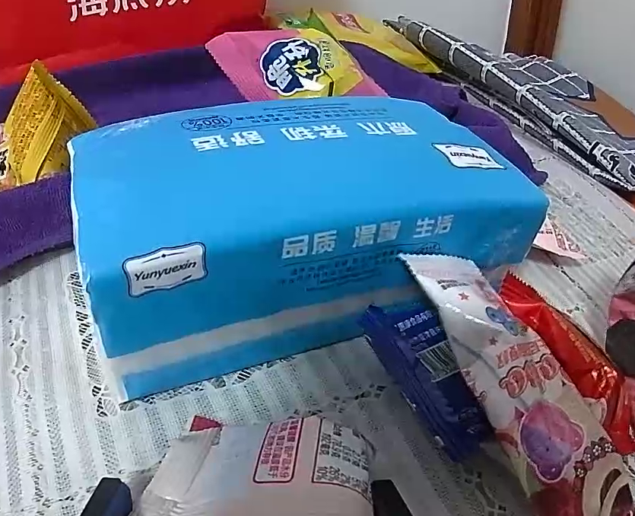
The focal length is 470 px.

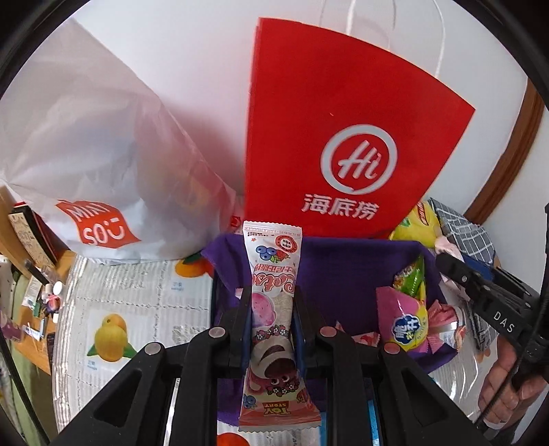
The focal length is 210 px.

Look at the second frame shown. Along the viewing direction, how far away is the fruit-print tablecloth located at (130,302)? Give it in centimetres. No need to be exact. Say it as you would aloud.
Twenty-two centimetres.
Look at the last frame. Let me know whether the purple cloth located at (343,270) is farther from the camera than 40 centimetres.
Nope.
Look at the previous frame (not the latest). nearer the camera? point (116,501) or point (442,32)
Point (116,501).
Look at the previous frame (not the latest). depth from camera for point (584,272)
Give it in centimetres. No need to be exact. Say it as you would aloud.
Twenty-two centimetres.
